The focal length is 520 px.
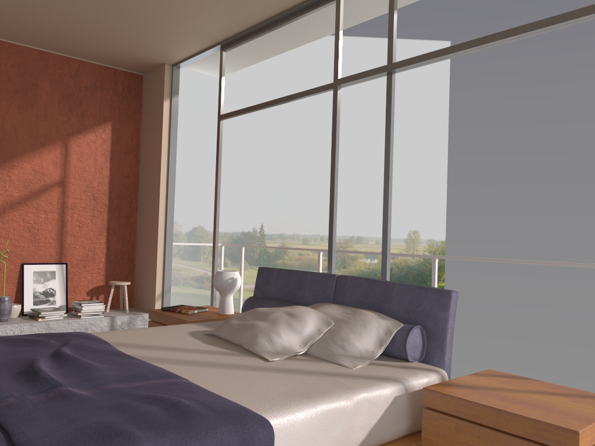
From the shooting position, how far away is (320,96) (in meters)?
23.1

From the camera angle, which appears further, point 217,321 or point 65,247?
point 65,247

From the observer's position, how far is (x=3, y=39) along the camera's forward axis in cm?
537

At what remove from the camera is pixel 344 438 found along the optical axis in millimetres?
2015

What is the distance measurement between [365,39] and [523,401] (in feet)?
75.9

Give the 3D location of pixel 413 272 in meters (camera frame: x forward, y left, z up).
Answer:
(23.01, -5.18, -2.22)

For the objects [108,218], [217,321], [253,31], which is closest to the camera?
[217,321]

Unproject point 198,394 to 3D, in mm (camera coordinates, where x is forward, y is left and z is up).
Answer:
(1940, 373, -644)

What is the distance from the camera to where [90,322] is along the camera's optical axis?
5397 millimetres

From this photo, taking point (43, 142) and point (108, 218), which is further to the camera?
point (108, 218)

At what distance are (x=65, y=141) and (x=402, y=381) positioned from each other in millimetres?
4929

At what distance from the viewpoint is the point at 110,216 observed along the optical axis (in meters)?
6.12

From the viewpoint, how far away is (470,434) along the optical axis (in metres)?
2.03

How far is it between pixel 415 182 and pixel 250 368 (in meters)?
21.6

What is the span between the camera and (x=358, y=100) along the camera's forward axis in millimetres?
23166

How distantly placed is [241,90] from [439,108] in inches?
353

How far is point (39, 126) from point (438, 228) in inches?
779

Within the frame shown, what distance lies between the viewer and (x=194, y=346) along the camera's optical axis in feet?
9.28

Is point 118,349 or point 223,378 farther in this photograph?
point 118,349

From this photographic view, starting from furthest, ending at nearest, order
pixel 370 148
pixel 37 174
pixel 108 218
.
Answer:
pixel 370 148 > pixel 108 218 > pixel 37 174

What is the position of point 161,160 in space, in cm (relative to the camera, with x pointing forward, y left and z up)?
(594, 156, 72)

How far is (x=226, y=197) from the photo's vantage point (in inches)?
900

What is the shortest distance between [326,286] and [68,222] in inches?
146
